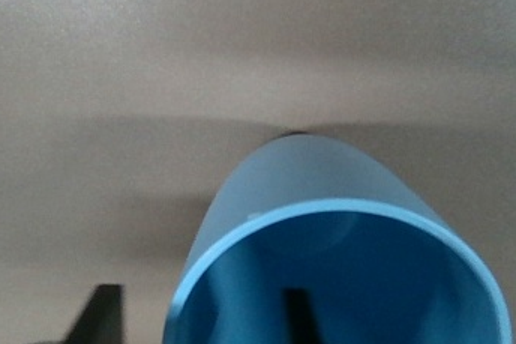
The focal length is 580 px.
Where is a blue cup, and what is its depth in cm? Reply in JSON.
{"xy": [417, 302], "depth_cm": 17.6}
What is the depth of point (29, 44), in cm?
22.3
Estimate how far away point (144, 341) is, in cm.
25.1
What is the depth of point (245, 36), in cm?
22.0
